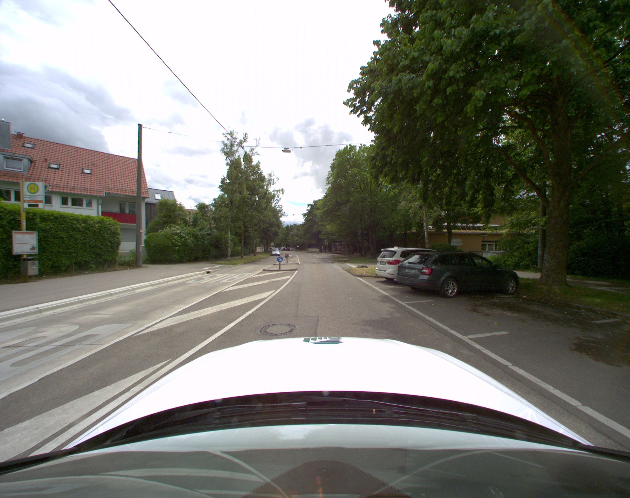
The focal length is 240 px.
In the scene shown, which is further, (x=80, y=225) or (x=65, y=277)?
(x=80, y=225)

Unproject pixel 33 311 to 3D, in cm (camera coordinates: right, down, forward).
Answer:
(-680, 150, 560)

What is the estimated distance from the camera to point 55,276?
10.7 metres

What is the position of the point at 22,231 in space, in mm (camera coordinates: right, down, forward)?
(-11618, -607, 9238)

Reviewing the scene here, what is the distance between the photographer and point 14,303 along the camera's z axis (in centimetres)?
608

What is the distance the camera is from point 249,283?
10.4 m

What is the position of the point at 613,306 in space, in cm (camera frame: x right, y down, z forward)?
(764, 150, 613)

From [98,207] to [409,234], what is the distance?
36287 millimetres

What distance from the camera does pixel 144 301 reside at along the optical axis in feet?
23.4

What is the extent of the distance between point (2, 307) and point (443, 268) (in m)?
11.7

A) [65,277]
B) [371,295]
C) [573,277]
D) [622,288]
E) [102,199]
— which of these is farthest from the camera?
[102,199]

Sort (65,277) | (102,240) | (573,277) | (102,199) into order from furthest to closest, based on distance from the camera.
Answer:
(102,199), (102,240), (573,277), (65,277)

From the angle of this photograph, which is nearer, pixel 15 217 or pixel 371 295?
pixel 371 295

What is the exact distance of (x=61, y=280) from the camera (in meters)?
9.86

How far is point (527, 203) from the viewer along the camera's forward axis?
18814 millimetres

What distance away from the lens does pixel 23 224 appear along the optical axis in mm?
9361

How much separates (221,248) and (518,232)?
31463mm

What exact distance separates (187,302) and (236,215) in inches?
801

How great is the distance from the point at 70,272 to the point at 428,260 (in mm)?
16223

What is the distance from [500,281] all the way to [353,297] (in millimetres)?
5160

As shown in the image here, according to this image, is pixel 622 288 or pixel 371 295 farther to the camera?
pixel 622 288

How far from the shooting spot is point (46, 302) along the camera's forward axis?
6.24 metres

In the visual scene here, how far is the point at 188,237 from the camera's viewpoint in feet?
69.1
